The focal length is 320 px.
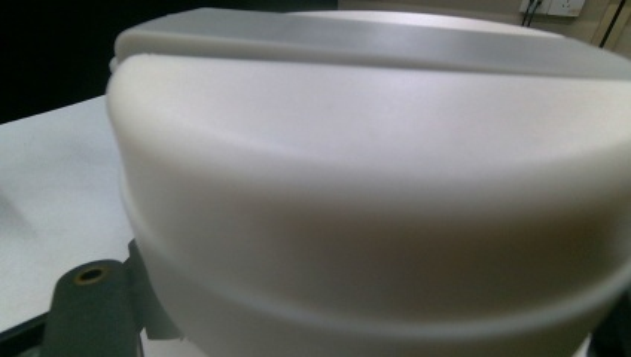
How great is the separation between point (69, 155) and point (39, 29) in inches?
21.41

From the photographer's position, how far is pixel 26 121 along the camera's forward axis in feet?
1.224

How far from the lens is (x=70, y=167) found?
0.962 feet

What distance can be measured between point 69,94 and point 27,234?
662 millimetres

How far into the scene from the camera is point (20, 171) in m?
0.289

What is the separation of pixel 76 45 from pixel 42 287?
28.40 inches

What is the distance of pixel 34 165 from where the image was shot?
0.296 meters

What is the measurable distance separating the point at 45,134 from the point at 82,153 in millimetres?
77

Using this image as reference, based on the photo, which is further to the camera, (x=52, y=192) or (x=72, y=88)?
(x=72, y=88)

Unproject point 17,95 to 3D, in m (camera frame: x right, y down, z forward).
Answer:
(-0.618, -0.171, 0.668)

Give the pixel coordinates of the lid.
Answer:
[372, 185]

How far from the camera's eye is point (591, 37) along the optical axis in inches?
42.62

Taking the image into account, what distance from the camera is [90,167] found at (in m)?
0.292

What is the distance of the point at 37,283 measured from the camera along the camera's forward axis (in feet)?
0.634

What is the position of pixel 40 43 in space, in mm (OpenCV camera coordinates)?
(-564, -276, 661)

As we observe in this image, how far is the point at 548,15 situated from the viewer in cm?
109.7
